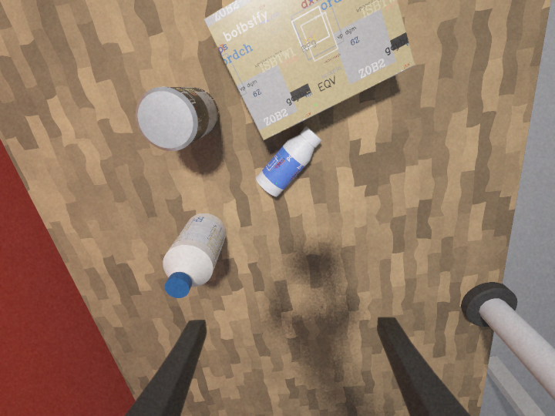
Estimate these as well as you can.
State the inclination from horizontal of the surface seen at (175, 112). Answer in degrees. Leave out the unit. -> 0
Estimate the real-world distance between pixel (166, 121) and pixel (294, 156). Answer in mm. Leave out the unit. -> 171
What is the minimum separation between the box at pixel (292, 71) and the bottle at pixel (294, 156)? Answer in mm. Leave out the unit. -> 14
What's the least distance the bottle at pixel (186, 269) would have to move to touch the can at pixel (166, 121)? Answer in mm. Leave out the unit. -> 126
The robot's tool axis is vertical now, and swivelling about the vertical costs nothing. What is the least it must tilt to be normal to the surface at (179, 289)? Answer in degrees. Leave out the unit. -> 0
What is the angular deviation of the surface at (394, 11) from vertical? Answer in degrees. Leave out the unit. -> 90
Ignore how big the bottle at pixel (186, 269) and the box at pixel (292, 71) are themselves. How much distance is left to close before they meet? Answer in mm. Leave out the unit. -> 161
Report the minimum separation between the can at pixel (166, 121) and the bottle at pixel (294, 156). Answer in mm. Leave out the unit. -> 91
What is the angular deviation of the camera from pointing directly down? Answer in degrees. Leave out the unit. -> 22
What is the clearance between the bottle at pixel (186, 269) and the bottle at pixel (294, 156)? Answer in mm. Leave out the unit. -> 101
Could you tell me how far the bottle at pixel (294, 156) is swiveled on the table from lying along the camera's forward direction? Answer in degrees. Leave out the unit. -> 40
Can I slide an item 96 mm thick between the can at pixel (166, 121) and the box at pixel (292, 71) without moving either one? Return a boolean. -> false
